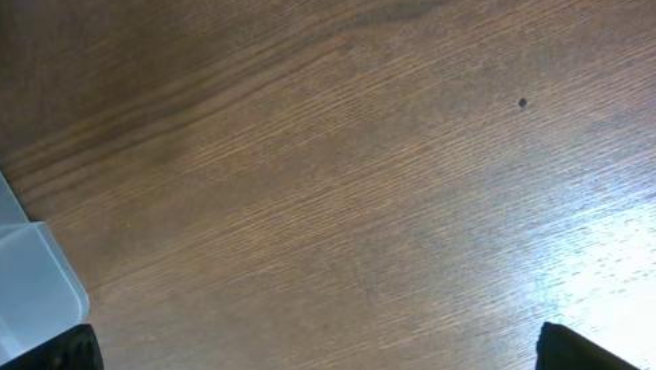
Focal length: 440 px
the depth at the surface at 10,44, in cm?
27.1 cm
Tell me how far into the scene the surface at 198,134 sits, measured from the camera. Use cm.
27.0 cm
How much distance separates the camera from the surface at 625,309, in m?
0.268 m
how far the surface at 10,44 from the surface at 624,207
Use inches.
15.5 in
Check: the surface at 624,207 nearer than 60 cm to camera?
yes
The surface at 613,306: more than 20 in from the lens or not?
no
